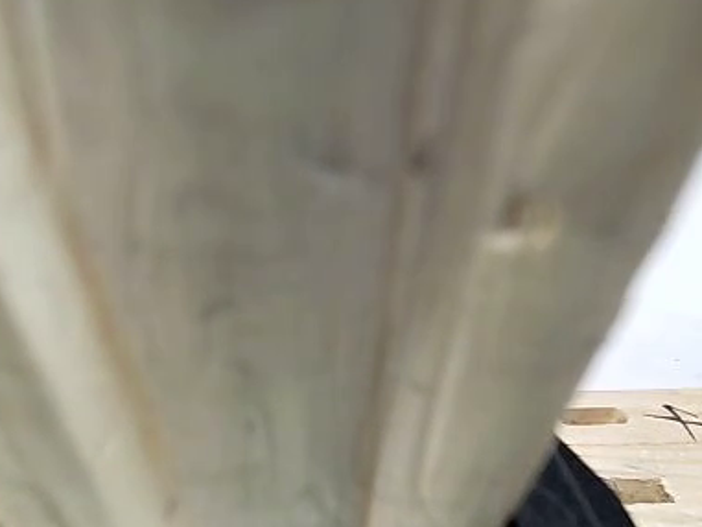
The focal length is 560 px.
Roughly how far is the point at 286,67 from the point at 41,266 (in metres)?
0.02

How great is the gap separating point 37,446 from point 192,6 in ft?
0.13

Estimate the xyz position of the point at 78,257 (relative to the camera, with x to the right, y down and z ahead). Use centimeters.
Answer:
(-2.1, -0.1, 4.1)

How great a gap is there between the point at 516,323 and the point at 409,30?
0.03 meters

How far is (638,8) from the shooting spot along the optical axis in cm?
4.1

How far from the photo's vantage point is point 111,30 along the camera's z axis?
36 millimetres

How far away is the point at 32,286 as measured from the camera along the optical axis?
1.65 inches

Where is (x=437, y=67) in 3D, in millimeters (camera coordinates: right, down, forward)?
(6, -14, 41)

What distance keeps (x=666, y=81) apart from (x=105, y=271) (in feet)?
0.14

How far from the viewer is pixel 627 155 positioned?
0.05 m

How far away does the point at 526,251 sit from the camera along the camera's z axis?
4.6 cm

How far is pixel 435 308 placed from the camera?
0.05 meters

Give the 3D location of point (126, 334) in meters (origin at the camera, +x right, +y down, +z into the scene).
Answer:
(-0.019, 0.006, 0.044)

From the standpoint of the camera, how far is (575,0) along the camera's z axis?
0.131 feet

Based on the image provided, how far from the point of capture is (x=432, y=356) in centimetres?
4.9

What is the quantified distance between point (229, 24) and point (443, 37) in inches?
0.57

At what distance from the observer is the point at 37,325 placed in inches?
1.70

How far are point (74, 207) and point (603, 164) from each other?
0.131 ft
